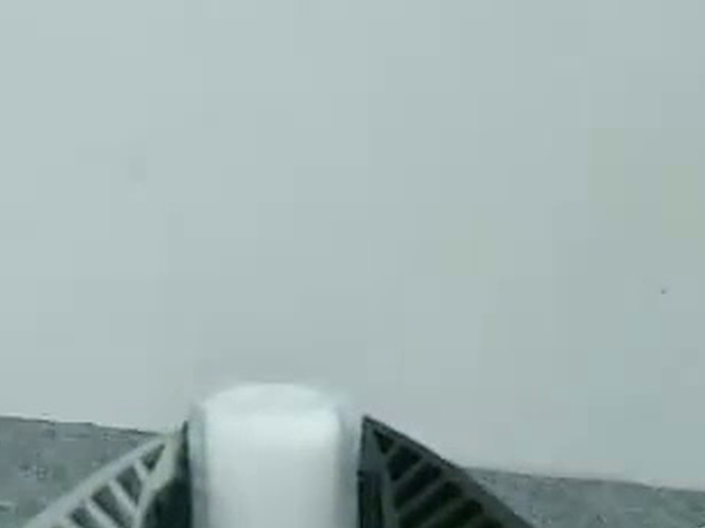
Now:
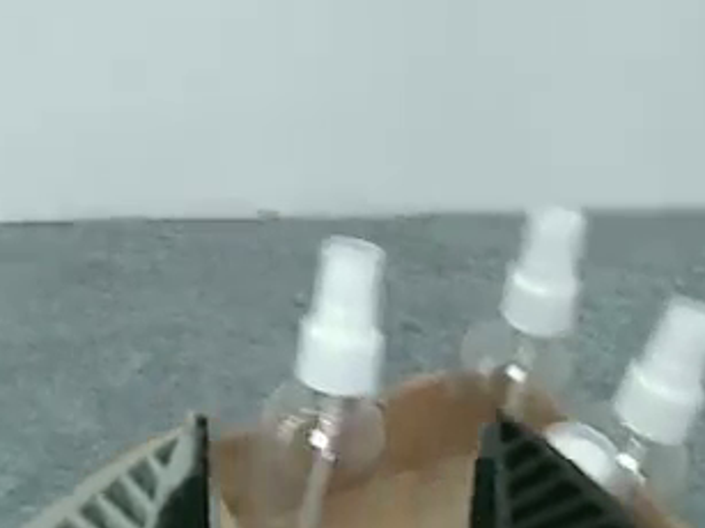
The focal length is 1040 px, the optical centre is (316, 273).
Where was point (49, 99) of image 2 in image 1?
[183, 316]
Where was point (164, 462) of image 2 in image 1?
on the gripper
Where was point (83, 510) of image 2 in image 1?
on the gripper
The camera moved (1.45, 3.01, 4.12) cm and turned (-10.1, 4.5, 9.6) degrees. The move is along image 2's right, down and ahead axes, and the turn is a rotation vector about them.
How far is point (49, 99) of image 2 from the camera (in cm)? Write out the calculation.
Same point in image 1: (183, 316)
Lens distortion: small
Without the rotation = (183, 316) rotated by (10.1, -4.5, -9.6) degrees = (92, 161)
Disparity in y = 161 - 99 = 62 px
Pixels from centre = 161 - 273 = -112 px
Depth = (focal length · move down - pixels from centre · move ahead) / disparity = (1040 · 3.01 - (-112) · 4.12) / 62 = (3130.4 - (-461.44)) / 62 = 3591.84 / 62 = 57.9 cm
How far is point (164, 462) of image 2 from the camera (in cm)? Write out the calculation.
Same point in image 1: it moves with the camera, so can't triangulate
Estimated depth ≈ 11.8 cm
